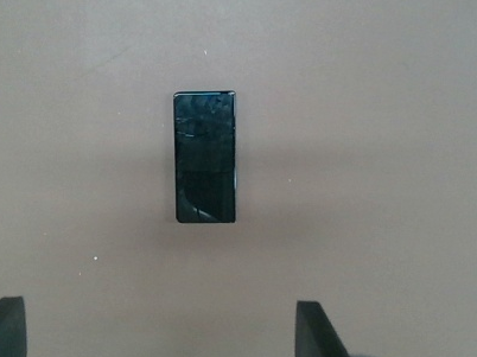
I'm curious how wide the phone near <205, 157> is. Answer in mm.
Around 72 mm, I'd say.

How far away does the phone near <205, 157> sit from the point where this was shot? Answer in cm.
Approximately 54.6 cm.

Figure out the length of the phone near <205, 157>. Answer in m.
Probably 0.157 m.

